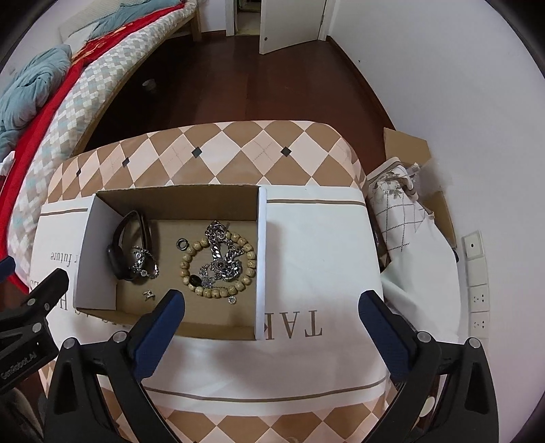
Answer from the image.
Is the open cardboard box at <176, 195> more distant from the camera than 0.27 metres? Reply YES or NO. NO
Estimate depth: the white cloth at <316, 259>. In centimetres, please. 22.6 centimetres
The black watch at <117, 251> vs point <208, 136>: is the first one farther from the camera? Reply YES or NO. NO
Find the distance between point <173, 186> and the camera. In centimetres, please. 16.6 centimetres
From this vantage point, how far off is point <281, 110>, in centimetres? 91.8 centimetres
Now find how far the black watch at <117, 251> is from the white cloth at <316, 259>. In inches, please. 8.7 inches
